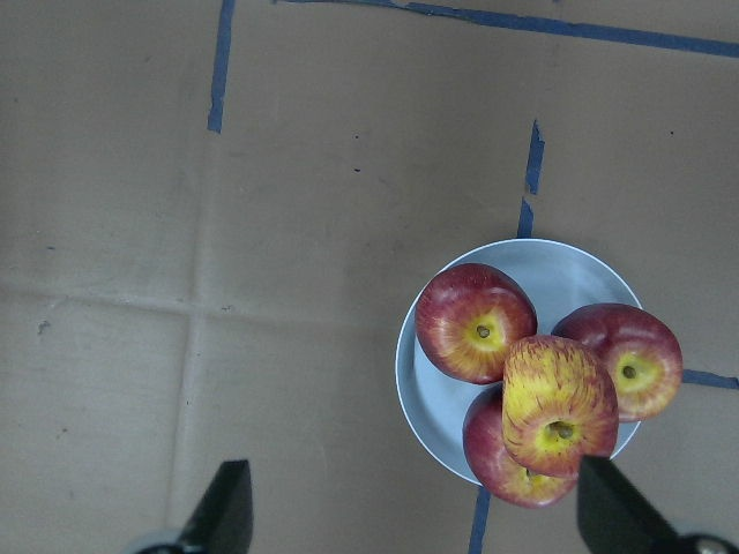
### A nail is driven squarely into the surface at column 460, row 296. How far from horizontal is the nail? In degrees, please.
59°

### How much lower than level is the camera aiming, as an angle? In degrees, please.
85°

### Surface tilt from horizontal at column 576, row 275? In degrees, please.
23°

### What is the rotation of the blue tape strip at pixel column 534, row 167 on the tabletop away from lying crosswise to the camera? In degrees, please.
83°

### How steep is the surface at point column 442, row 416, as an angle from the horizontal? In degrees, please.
8°

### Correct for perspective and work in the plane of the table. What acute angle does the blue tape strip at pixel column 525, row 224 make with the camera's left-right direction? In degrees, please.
82°

